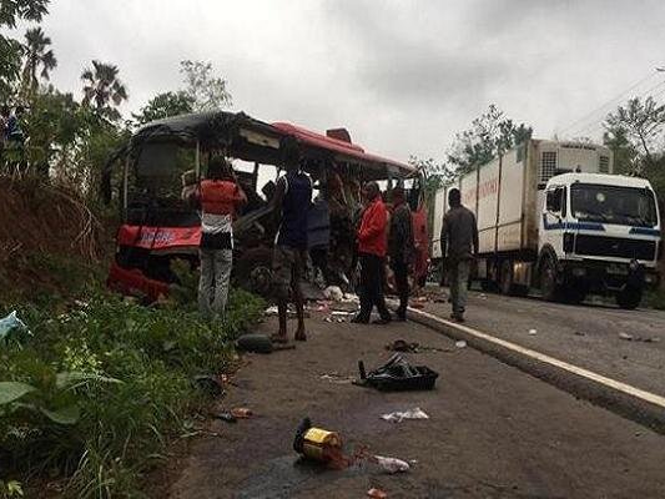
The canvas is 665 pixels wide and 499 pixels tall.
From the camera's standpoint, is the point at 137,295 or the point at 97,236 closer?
the point at 137,295

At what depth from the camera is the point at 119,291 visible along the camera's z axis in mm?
10719

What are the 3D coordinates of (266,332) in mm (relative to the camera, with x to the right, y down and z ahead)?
(-689, 865, 8096)

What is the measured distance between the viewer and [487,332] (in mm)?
9132

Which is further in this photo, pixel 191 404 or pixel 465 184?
pixel 465 184

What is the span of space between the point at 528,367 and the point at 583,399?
4.17 feet

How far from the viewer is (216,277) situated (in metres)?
7.81

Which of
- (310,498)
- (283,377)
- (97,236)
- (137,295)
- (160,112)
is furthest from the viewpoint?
(160,112)

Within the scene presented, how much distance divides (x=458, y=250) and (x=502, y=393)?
5.28 meters

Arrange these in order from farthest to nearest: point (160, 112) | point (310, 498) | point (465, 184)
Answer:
point (465, 184), point (160, 112), point (310, 498)

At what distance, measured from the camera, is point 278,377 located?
5700 millimetres

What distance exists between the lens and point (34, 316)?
21.8 ft

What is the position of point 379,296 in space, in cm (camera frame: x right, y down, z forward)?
(59, 58, 965)

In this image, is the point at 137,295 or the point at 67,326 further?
the point at 137,295

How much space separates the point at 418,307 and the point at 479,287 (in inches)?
569

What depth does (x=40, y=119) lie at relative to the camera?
1175 cm

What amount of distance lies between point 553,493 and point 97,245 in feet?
39.0

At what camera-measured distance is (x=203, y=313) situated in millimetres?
7479

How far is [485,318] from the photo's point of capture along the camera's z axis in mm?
11120

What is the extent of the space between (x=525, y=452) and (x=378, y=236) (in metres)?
5.92

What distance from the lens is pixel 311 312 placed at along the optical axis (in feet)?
34.8

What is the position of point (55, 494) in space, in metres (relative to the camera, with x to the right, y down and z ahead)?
(-1.06, 0.94, 2.96)

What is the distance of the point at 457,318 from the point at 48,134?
22.3ft
